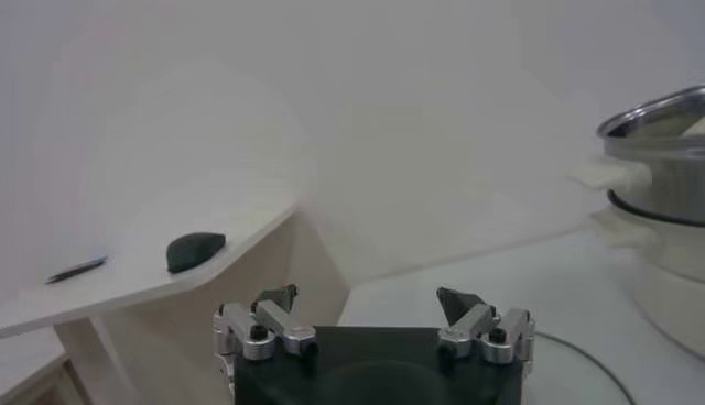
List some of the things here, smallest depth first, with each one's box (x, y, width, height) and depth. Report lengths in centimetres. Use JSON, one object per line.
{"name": "white electric steamer pot", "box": [574, 87, 131, 270], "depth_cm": 29.8}
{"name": "dark green computer mouse", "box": [166, 232, 60, 41], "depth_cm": 48.4}
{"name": "black pen", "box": [45, 256, 63, 28], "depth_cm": 84.9}

